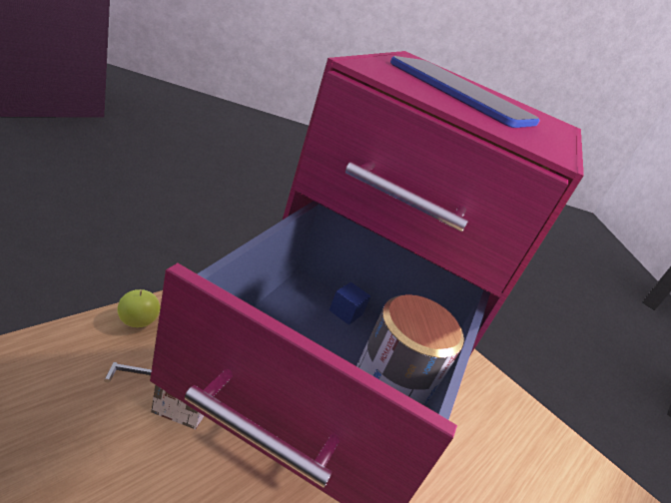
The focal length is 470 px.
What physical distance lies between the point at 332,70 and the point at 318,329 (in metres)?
0.26

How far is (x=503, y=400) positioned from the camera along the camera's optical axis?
2.963 feet

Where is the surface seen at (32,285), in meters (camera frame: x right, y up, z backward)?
(-1.086, -0.124, -1.796)

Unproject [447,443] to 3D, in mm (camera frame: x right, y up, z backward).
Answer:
(71, -122, -297)

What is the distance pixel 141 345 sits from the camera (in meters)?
0.77

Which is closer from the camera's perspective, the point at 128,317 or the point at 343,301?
the point at 343,301

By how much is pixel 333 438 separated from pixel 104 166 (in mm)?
2629

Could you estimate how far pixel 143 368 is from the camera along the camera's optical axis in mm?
728

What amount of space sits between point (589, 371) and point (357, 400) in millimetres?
2475

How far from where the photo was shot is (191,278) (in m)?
0.34

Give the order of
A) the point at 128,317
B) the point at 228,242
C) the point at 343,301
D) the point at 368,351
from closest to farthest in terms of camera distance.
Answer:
1. the point at 368,351
2. the point at 343,301
3. the point at 128,317
4. the point at 228,242

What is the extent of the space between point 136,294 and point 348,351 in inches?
16.97

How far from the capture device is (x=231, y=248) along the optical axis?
2.33 meters

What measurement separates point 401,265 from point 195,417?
36.6 cm

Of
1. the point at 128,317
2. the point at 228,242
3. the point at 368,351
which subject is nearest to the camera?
the point at 368,351

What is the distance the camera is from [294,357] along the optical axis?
32.6 cm

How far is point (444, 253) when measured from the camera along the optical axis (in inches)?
17.27

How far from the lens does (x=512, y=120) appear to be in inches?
17.00

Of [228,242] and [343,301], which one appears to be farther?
[228,242]

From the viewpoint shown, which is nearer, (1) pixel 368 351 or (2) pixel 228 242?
(1) pixel 368 351

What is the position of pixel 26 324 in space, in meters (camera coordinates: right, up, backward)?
(-1.019, -0.243, -1.653)

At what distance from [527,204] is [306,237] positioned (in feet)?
0.86

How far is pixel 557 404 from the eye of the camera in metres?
2.08
